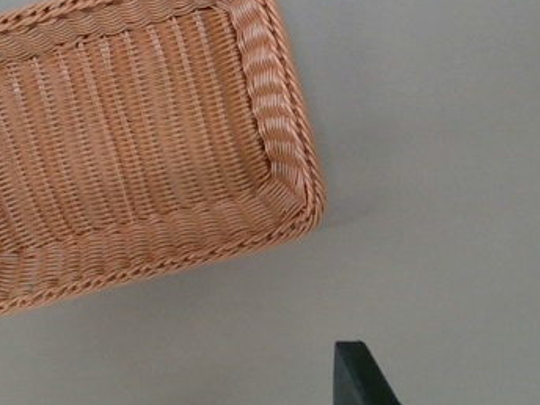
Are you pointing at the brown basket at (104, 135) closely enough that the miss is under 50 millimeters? no
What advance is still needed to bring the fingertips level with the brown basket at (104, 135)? about 392 millimeters
